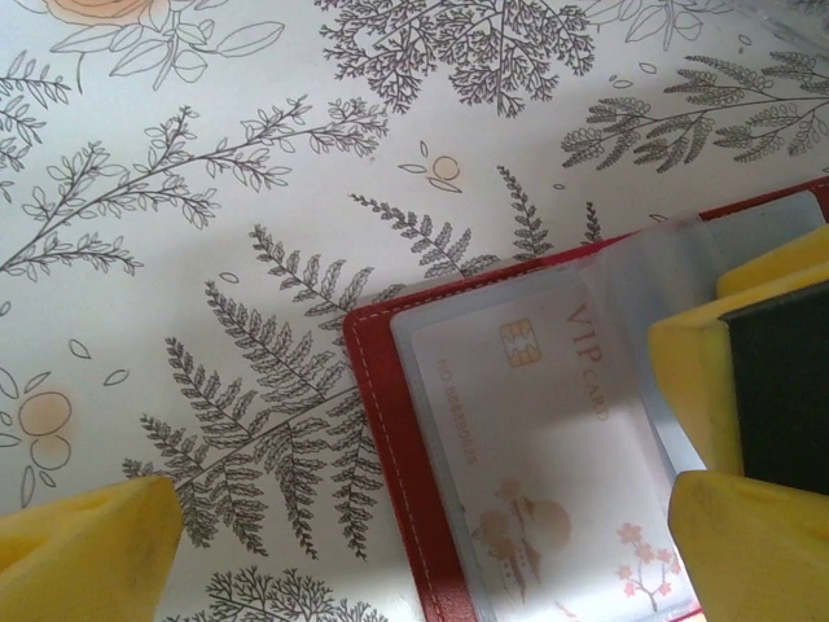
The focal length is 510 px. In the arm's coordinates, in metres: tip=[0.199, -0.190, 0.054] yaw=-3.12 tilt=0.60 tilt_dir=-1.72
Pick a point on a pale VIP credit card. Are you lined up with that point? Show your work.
Pale VIP credit card: at (553, 482)
Spot straight below the gripper: (411, 465)
Error right in the image ≈ 0.037 m
Error up in the image ≈ -0.006 m
Image right, in the arm's axes = (cos(yaw), sin(yaw)) = (cos(-3.12), sin(-3.12)) = (-1.000, -0.022)
Image up, in the arm's axes = (-sin(yaw), cos(yaw)) = (0.022, -1.000)
Move = error right * image right + error up * image up = 0.037 * (-1.000, -0.022) + (-0.006) * (0.022, -1.000) = (-0.037, 0.005) m
Target = tip + move = (0.199, -0.190) + (-0.037, 0.005) = (0.162, -0.185) m
Length of the move = sqrt((-0.037)^2 + 0.005^2) = 0.037 m
Lined up (within 0.02 m)? 0.037 >= 0.02, so no
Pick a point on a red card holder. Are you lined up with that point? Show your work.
Red card holder: at (378, 369)
Spot straight below the gripper: (411, 465)
Error right in the image ≈ -0.008 m
Error up in the image ≈ 0.024 m
Image right, in the arm's axes = (cos(yaw), sin(yaw)) = (cos(-3.12), sin(-3.12)) = (-1.000, -0.022)
Image up, in the arm's axes = (-sin(yaw), cos(yaw)) = (0.022, -1.000)
Move = error right * image right + error up * image up = -0.008 * (-1.000, -0.022) + 0.024 * (0.022, -1.000) = (0.009, -0.024) m
Target = tip + move = (0.199, -0.190) + (0.009, -0.024) = (0.208, -0.214) m
Length of the move = sqrt(0.009^2 + (-0.024)^2) = 0.026 m
Lined up (within 0.02 m)? 0.026 >= 0.02, so no
